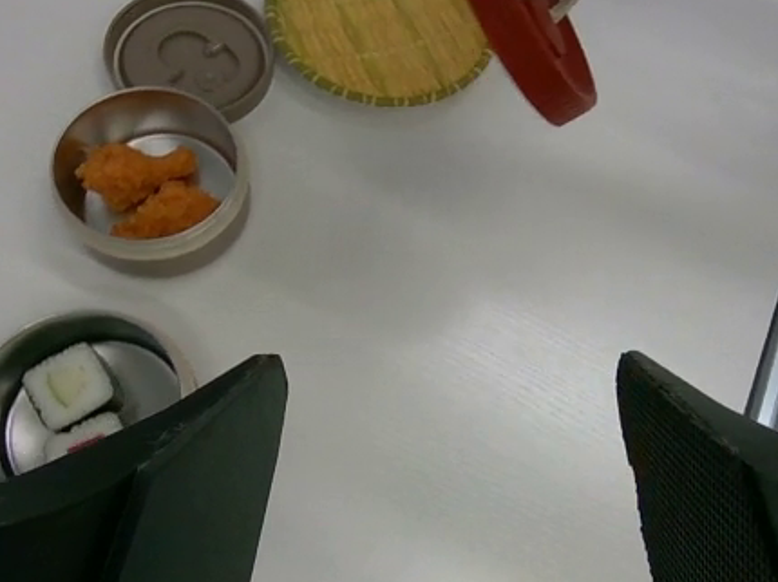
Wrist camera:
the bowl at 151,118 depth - 467 mm
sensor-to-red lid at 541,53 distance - 304 mm
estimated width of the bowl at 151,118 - 114 mm
